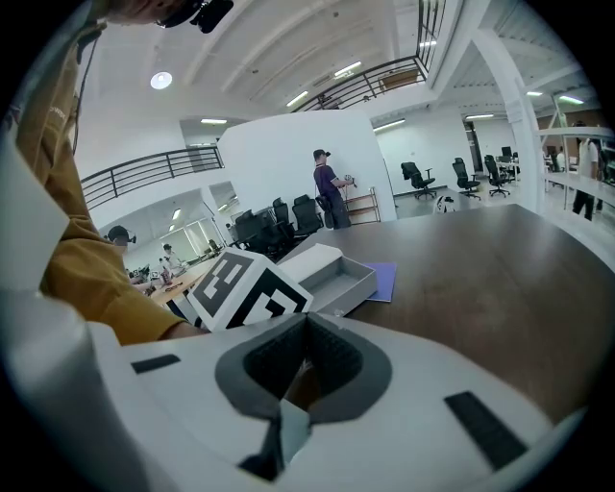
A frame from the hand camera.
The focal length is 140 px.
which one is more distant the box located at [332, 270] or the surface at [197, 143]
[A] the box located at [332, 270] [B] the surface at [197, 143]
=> [B]
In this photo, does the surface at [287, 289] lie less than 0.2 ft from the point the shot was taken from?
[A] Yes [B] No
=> [B]
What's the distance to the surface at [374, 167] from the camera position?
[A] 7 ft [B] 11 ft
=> [A]
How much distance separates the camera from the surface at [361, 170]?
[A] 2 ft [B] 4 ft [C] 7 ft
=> [C]
